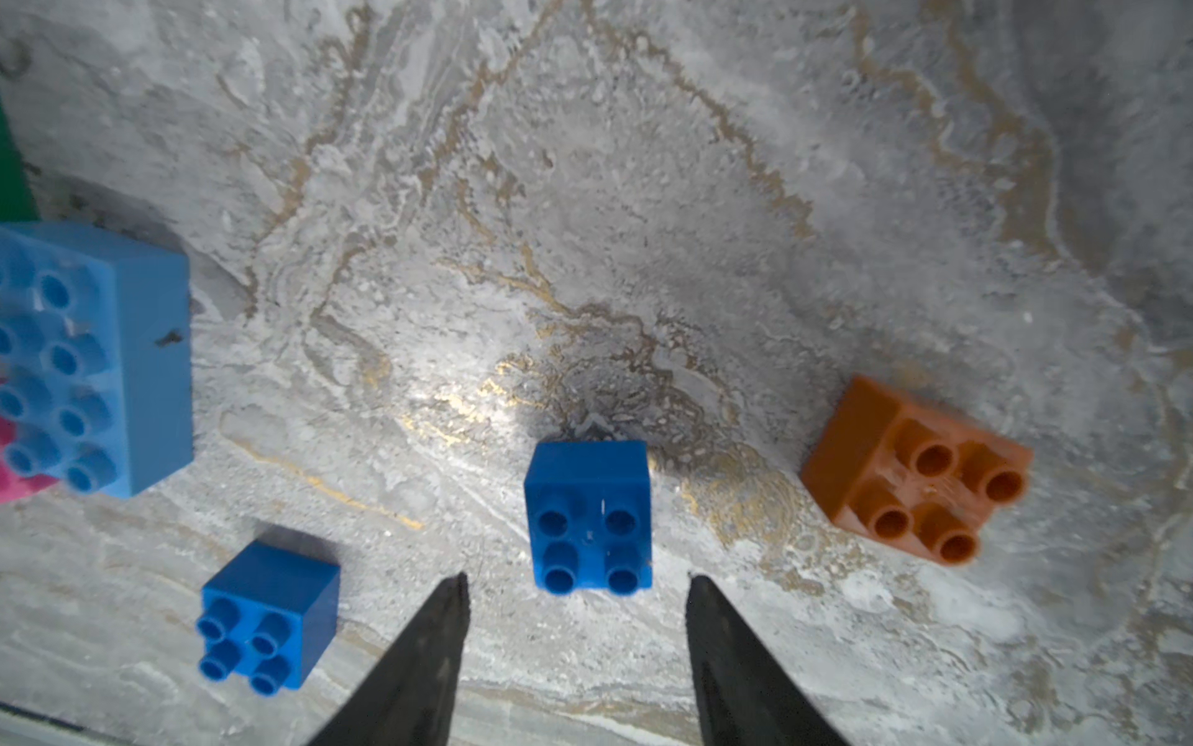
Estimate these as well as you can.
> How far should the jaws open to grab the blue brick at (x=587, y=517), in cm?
3 cm
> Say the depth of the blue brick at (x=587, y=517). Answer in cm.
10 cm
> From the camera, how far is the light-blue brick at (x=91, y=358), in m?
0.10 m
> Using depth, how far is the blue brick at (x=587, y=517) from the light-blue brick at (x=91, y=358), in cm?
13 cm
